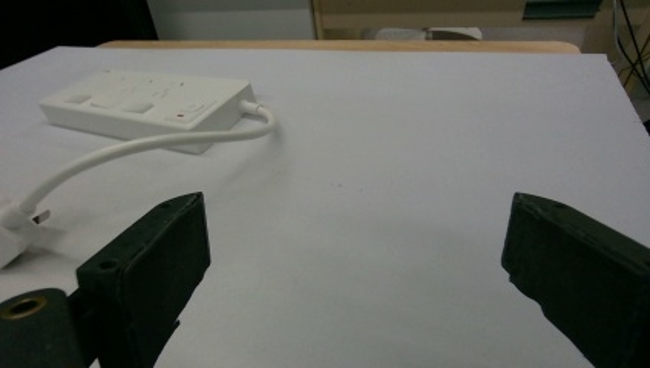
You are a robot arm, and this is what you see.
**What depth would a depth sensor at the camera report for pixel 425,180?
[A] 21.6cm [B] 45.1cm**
[A]

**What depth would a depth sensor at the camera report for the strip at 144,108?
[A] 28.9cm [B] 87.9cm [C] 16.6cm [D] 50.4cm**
[A]

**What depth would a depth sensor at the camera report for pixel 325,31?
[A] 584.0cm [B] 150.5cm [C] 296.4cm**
[B]

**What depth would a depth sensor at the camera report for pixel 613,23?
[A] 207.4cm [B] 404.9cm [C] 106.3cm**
[C]

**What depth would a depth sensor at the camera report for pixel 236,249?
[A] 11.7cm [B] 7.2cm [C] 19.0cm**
[C]

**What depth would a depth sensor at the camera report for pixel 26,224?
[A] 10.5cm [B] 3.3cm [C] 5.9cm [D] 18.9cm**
[D]

